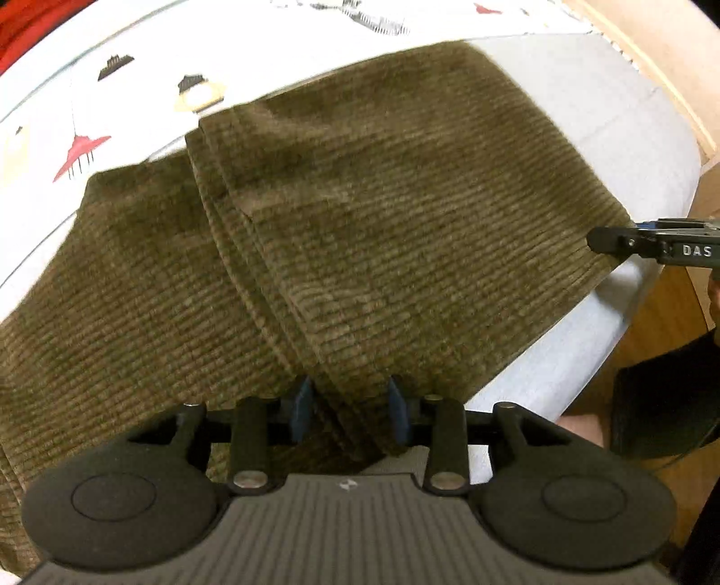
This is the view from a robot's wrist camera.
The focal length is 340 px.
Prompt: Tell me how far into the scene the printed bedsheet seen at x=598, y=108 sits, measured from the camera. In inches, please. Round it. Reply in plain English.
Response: The distance from the camera to the printed bedsheet seen at x=598, y=108 is 12 inches.

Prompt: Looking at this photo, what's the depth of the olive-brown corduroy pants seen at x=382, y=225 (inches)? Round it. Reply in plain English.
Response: The distance between the lens and the olive-brown corduroy pants seen at x=382, y=225 is 7 inches.

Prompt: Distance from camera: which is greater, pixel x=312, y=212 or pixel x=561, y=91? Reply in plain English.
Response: Comparing how far pixel x=312, y=212 and pixel x=561, y=91 are from the camera, the farther is pixel x=561, y=91.

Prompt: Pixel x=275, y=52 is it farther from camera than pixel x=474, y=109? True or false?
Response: True.

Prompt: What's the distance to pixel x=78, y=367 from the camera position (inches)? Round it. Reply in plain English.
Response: Relative to the camera, pixel x=78, y=367 sits at a depth of 6 inches.

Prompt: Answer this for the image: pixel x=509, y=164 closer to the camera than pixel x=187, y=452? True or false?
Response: False.

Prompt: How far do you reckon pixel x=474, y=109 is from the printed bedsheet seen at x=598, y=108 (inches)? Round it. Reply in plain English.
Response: The printed bedsheet seen at x=598, y=108 lies at a distance from pixel x=474, y=109 of about 11 inches.

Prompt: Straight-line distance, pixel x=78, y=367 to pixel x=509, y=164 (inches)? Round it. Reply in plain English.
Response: A straight line from pixel x=78, y=367 to pixel x=509, y=164 would be 13 inches long.

